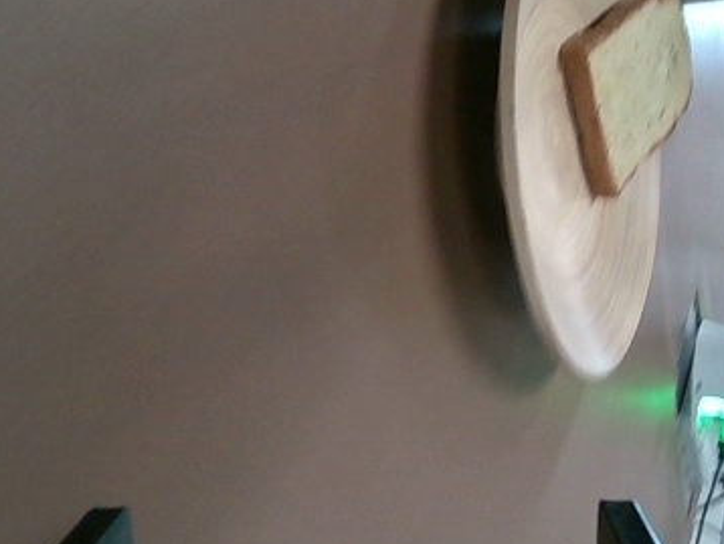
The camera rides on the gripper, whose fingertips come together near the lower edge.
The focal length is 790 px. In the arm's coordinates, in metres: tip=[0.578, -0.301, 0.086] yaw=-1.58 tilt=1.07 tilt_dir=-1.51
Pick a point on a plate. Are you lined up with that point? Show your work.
Plate: pixel (565, 195)
Spot straight below the gripper: (88, 459)
Offset right in the picture ≈ 0.344 m
Offset up in the picture ≈ 0.071 m
Picture right, in the arm's axes = (cos(yaw), sin(yaw)) = (cos(-1.58), sin(-1.58)) = (-0.009, -1.000)
Picture up, in the arm's axes = (-sin(yaw), cos(yaw)) = (1.000, -0.009)
Move = offset right × picture right + offset up × picture up = 0.344 × (-0.009, -1.000) + 0.071 × (1.000, -0.009) = (0.068, -0.345) m
Goal = tip + move = (0.578, -0.301) + (0.068, -0.345) = (0.646, -0.646) m
Distance to move = √(0.068² + (-0.345)²) = 0.352 m
Lined up (within 0.02 m)? 0.352 ≥ 0.02, so no
